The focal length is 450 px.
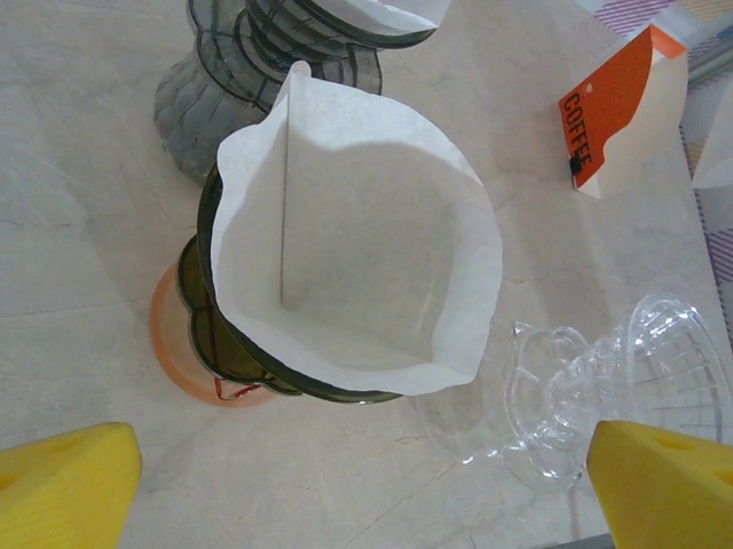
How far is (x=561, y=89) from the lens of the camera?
58.4cm

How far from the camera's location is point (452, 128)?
0.451 m

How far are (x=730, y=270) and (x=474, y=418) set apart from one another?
0.620 m

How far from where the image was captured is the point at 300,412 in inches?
11.76

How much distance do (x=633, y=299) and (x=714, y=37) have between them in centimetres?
53.1

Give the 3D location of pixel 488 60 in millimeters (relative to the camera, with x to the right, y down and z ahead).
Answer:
(148, -249, 514)

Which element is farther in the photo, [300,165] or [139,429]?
[139,429]

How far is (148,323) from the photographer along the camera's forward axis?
26.5 cm

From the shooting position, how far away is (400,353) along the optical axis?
16.4 cm

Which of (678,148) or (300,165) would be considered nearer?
(300,165)

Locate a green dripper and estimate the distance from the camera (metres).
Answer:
[229,360], 0.195 metres

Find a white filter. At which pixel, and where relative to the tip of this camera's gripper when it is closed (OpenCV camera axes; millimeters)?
[355,263], offset (-3, -41, 104)

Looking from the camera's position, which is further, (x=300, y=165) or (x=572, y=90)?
(x=572, y=90)

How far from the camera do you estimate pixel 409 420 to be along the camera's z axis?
340 millimetres

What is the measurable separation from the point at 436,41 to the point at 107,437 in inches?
19.51

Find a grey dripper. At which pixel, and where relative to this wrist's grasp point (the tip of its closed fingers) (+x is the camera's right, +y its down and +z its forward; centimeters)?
(212, 81), offset (-7.3, -13.0, 12.5)

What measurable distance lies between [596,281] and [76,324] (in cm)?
50.6

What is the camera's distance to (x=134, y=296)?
26.4 cm

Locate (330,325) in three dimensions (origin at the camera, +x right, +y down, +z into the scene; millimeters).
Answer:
(-13, 21, 193)

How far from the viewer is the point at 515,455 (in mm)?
386
